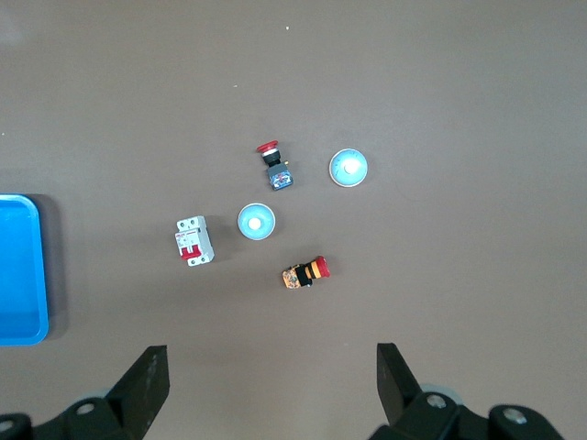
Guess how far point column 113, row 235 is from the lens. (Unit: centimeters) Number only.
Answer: 62.1
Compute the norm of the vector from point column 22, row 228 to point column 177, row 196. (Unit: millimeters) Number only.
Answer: 279
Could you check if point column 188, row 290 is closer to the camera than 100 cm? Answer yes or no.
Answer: yes
